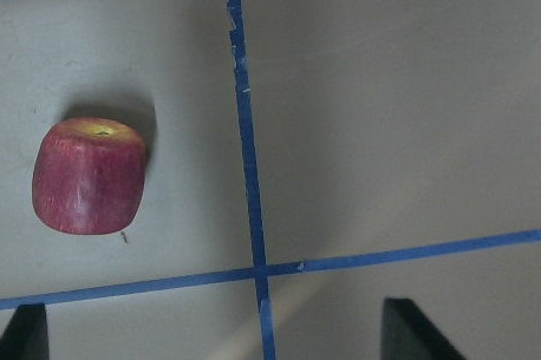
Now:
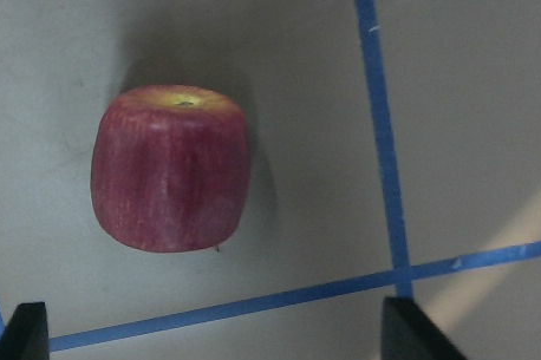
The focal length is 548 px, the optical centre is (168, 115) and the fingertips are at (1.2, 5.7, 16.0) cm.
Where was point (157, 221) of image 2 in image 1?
[71, 212]
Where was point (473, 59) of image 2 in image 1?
[315, 118]
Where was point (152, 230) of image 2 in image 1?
[68, 218]
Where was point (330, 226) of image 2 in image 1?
[208, 230]
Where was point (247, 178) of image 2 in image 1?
[139, 188]
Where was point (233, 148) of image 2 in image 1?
[129, 166]
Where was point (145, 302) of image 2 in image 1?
[69, 277]
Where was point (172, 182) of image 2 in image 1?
[83, 186]
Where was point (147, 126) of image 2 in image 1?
[70, 147]
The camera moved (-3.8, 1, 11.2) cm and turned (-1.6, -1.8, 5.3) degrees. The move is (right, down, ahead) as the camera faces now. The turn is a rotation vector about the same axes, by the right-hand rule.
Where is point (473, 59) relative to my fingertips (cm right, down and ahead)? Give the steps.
Match in image 1: (315, 118)
Lens distortion: small
With the camera's turn undone = (315, 118) rotated by (1.6, 1.8, -5.3) degrees = (333, 88)
Parallax in x = 333 − 473 = -140 px
Pixels from centre = 333 − 168 = 165 px
Depth = (focal length × move right − pixels from centre × move ahead) ÷ parallax = (548 × (-3.8) − 165 × 11.2) ÷ (-140) = (-2082.4 − 1848) ÷ (-140) = -3930.4 ÷ (-140) = 28.1 cm
Right of the camera = (x − centre x) × depth ÷ focal length = (473 − 168) × 28.1 ÷ 548 = 15.6 cm
Down from the camera = (y − centre y) × depth ÷ focal length = (59 − 115) × 28.1 ÷ 548 = -2.9 cm
From the fingertips = (right, down, depth) − fingertips = (15.6, -2.9, 28.1) − (1.2, 5.7, 16.0) = (14.4, -8.6, 12.1) cm
Between the fingers? no
